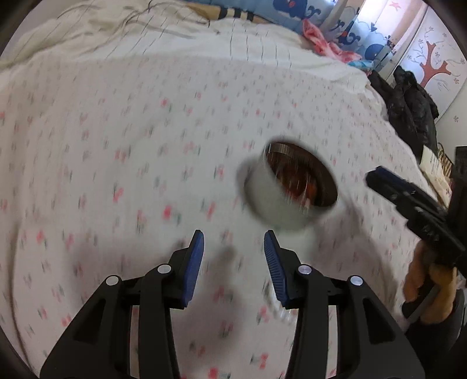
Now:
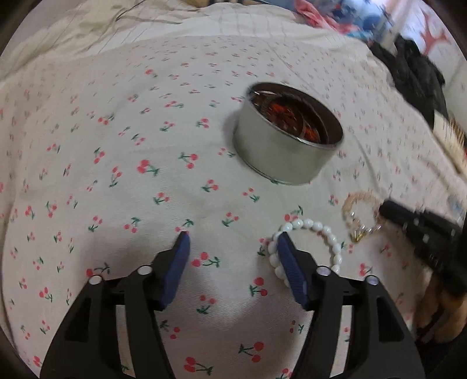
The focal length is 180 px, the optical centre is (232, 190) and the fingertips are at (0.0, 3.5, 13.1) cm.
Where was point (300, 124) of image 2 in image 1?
[303, 182]
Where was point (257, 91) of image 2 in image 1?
[273, 150]
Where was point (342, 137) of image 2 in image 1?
[336, 197]
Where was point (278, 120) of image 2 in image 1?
[285, 177]
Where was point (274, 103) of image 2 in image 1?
[287, 166]
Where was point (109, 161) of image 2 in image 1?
[127, 201]
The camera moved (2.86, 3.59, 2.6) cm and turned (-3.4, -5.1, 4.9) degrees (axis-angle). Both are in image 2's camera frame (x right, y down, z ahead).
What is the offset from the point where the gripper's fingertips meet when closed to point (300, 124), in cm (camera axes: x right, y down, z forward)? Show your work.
In image 1: (303, 182)
Lens distortion: too large to triangulate
Depth ≈ 16.4 cm
Right of the camera ≈ 6.9 cm
Down from the camera ≈ -6.7 cm
From the fingertips = (right, down, depth) - fingertips = (6.9, -6.7, 16.4) - (0.0, 3.5, 13.1) = (6.9, -10.2, 3.3) cm
Between the fingers? no
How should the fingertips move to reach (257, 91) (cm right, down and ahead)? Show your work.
In image 1: (273, 150)
Lens distortion: too large to triangulate
Depth ≈ 15.4 cm
Right of the camera ≈ 2.5 cm
Down from the camera ≈ -9.5 cm
From the fingertips = (right, down, depth) - fingertips = (2.5, -9.5, 15.4) - (0.0, 3.5, 13.1) = (2.5, -13.0, 2.3) cm
Between the fingers? no
